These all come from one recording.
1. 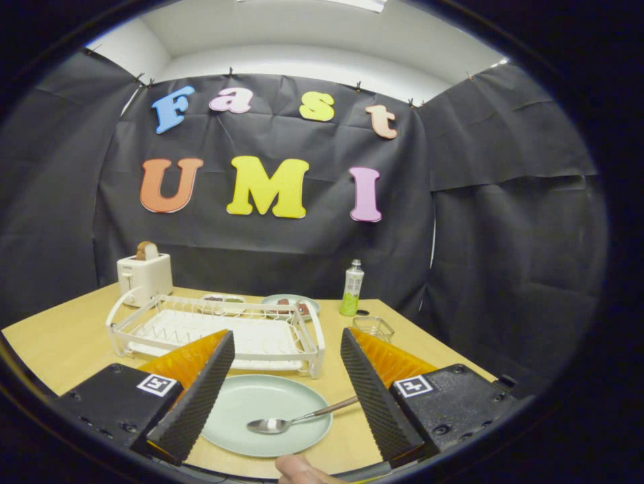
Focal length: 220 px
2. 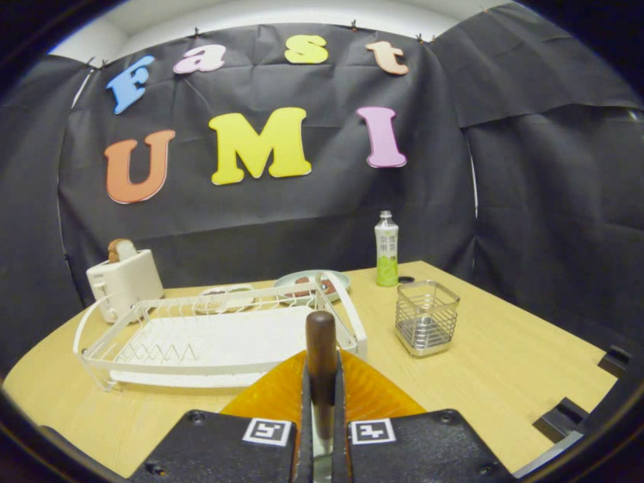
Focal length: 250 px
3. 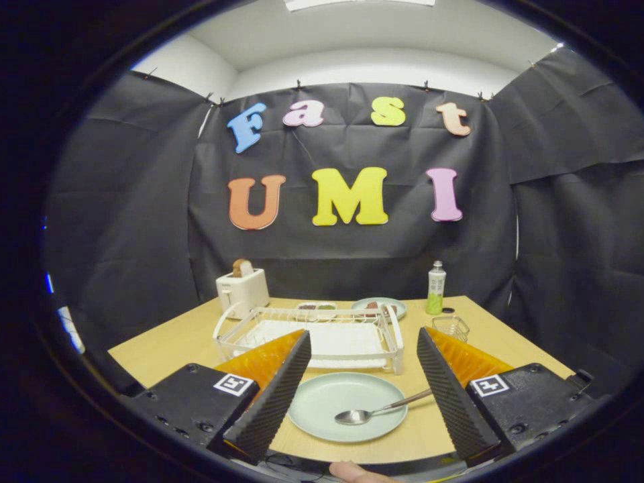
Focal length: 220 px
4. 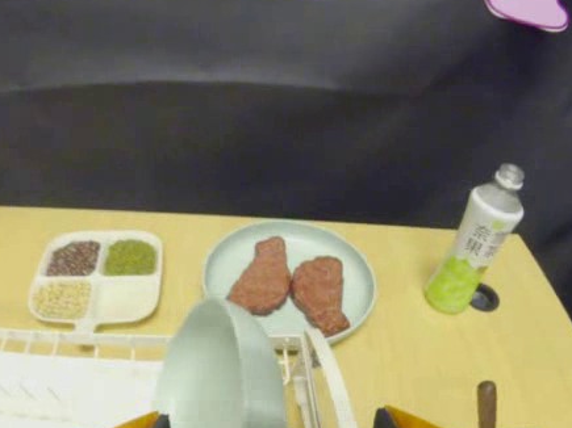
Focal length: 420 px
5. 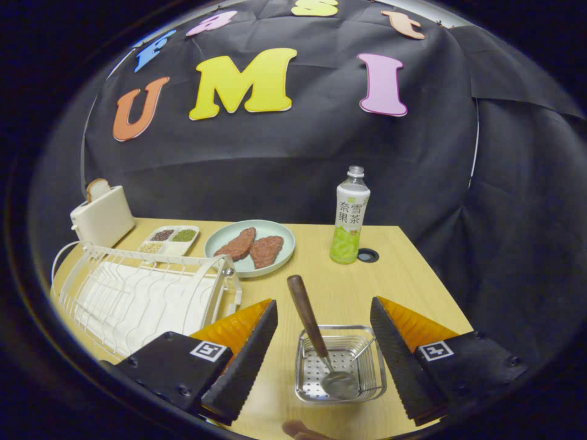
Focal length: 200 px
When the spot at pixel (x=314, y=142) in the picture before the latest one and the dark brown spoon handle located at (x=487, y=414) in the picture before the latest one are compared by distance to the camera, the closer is the dark brown spoon handle located at (x=487, y=414) in the picture before the latest one.
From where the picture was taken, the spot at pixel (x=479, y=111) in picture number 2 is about 73.5 centimeters away.
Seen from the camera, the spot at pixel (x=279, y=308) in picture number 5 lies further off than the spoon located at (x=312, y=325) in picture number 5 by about 13.9 centimeters.
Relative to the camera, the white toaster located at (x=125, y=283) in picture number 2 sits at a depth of 41.7 centimeters.
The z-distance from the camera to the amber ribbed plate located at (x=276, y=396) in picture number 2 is 8.6 centimeters.
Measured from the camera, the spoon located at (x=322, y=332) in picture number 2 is 10.7 centimeters away.
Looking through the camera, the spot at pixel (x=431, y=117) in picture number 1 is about 98.3 centimeters away.
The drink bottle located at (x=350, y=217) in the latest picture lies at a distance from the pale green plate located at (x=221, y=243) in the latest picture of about 30.4 centimeters.
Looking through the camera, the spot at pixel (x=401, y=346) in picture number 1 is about 46.2 centimeters away.
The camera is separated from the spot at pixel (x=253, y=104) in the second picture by 73.9 centimeters.
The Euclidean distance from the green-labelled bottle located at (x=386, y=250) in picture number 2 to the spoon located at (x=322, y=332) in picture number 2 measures 51.9 centimeters.
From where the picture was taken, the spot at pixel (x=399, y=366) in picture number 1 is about 8.9 centimeters away.
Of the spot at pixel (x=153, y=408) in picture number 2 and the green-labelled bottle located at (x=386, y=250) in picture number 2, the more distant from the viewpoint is the green-labelled bottle located at (x=386, y=250) in picture number 2.
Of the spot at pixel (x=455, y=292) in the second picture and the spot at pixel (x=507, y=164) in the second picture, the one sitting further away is the spot at pixel (x=507, y=164) in the second picture.
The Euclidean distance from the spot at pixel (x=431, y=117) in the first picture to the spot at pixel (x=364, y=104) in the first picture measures 43.3 centimeters.
